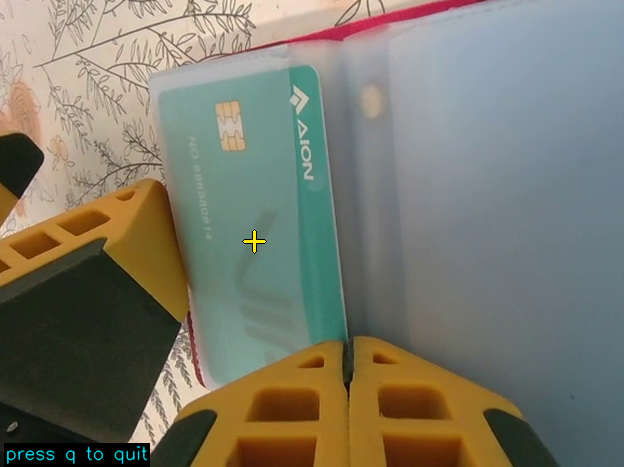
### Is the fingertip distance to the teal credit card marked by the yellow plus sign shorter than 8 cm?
yes

